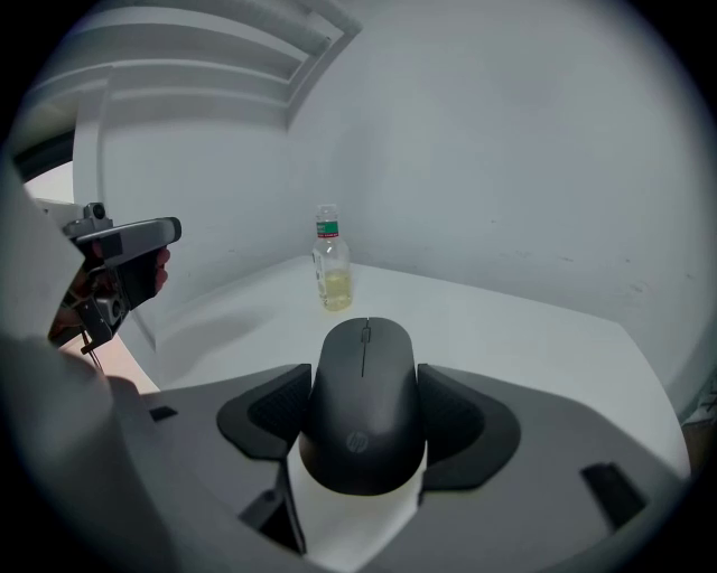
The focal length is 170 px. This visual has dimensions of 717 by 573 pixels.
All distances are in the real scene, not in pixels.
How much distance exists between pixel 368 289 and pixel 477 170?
19.66 inches

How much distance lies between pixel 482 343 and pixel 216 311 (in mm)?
582

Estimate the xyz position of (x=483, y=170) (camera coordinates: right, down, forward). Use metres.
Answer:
(0.371, -0.352, 0.392)

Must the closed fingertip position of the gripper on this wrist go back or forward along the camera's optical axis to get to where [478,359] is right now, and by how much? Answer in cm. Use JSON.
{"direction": "forward", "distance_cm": 11.5}

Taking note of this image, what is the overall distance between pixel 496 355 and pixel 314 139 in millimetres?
1037

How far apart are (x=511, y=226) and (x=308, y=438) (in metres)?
0.652

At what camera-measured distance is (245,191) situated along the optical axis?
67.3 cm

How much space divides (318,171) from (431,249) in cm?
64.1

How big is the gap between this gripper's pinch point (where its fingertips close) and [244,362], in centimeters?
22.7

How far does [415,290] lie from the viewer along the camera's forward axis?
428 millimetres

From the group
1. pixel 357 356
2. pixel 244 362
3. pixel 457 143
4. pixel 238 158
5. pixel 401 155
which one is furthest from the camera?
pixel 238 158

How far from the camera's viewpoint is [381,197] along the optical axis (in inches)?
24.27

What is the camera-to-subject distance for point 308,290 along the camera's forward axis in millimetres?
442

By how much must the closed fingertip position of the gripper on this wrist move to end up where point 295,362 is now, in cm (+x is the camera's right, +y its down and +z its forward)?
(-9.3, 6.2, 12.7)

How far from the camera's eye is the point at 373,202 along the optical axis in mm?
643

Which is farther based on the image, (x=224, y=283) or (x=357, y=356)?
(x=224, y=283)

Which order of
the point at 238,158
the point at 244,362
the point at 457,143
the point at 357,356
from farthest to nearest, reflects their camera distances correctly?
the point at 238,158, the point at 457,143, the point at 244,362, the point at 357,356

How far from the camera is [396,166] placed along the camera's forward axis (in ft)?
1.758

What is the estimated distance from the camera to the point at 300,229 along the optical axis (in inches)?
37.47

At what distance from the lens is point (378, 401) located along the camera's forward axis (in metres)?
0.072

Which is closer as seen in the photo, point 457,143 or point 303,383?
point 303,383

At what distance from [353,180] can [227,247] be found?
65.6cm

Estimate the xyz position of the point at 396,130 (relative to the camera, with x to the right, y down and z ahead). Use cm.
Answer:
(12.3, -55.6, 47.5)

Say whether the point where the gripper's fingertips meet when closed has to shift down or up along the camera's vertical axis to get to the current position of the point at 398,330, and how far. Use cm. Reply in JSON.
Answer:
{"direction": "up", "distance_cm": 2.4}

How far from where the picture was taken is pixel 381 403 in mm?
72

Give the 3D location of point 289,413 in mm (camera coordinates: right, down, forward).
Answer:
(-33, 59, 64)

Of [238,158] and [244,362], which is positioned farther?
[238,158]
